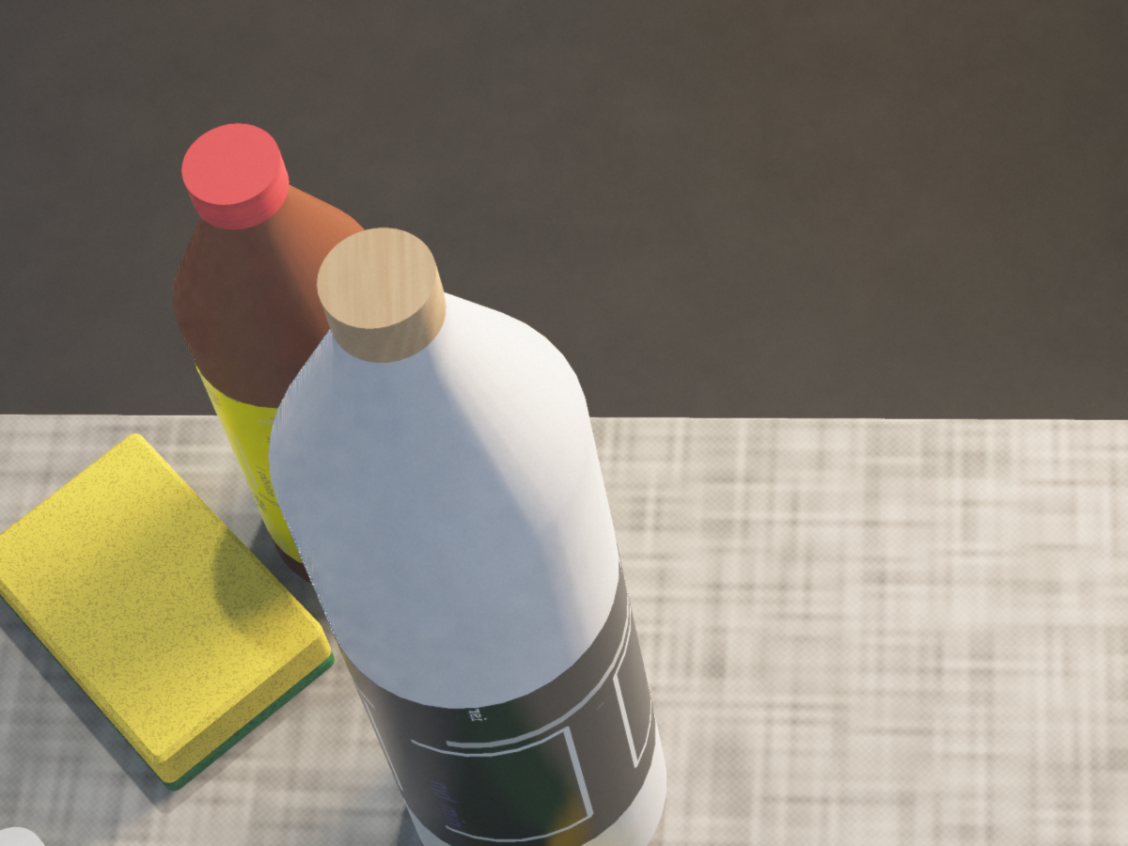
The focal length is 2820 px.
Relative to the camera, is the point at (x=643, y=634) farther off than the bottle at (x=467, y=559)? Yes
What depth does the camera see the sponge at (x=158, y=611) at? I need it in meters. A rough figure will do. 0.99 meters
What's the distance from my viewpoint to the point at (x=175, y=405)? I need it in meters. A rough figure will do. 2.01 meters
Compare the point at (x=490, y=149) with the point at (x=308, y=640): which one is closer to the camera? The point at (x=308, y=640)
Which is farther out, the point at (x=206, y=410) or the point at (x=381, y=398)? The point at (x=206, y=410)
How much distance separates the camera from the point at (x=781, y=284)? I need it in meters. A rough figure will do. 2.00 meters
